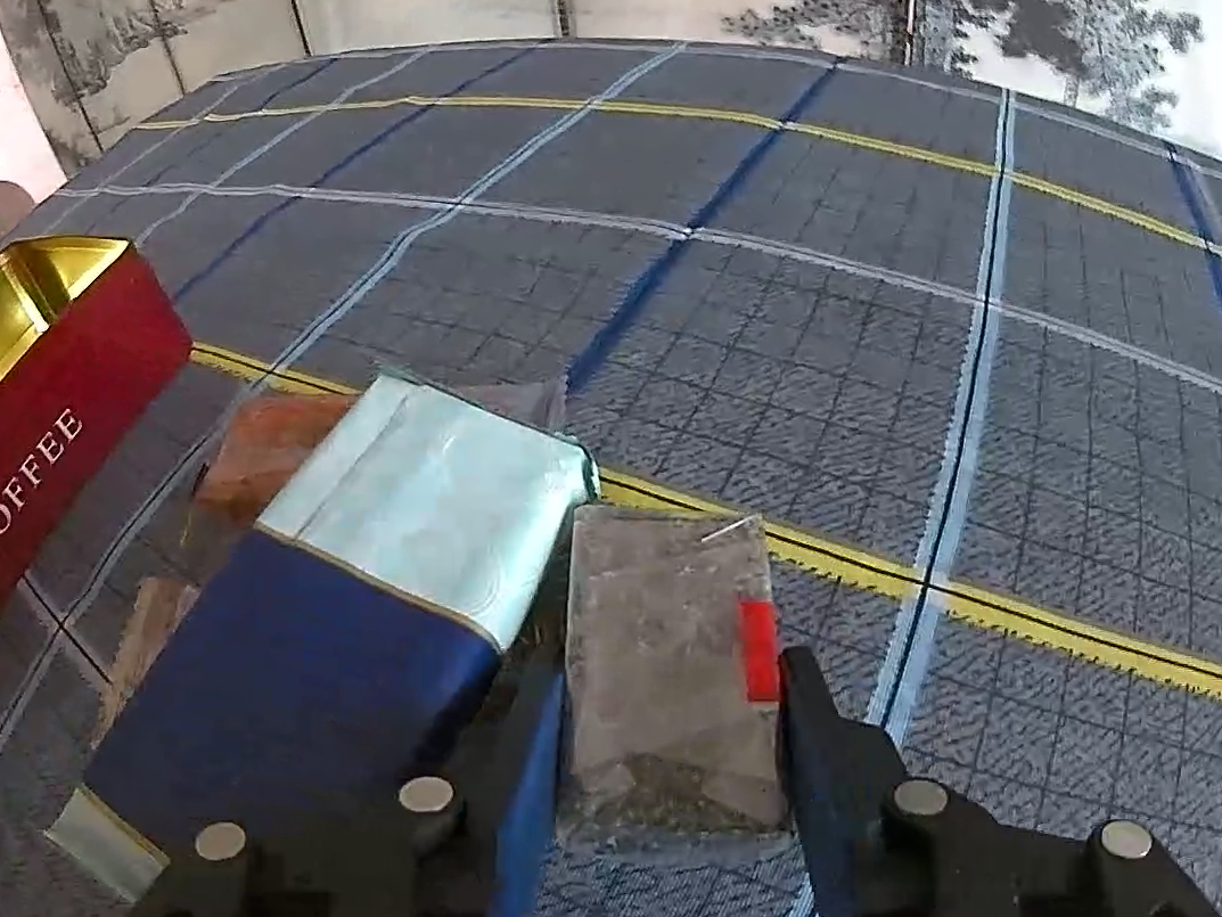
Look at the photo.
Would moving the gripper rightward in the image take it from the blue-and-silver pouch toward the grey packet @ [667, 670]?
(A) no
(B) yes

B

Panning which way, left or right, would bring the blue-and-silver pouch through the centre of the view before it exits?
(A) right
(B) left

B

